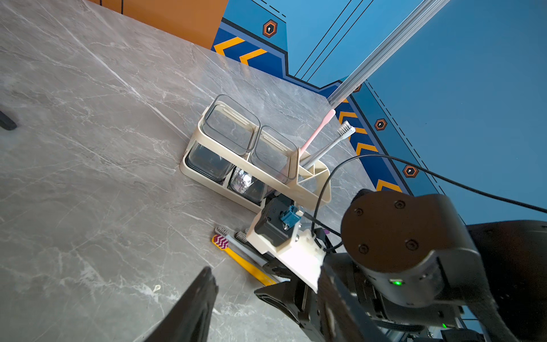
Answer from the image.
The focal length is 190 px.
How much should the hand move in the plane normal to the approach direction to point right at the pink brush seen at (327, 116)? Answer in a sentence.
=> The sideways and vertical offset from the gripper's axis to the pink brush seen at (327, 116) is 3.6 inches to the right and 0.8 inches up.
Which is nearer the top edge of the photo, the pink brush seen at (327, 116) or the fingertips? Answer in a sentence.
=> The pink brush seen at (327, 116) is nearer the top of the photo than the fingertips.
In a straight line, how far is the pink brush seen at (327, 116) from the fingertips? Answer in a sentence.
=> The straight-line distance between the gripper tips and the pink brush seen at (327, 116) is 9.9 inches.
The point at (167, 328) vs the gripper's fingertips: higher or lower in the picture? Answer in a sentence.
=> In the picture, the point at (167, 328) appears lower than the gripper's fingertips.
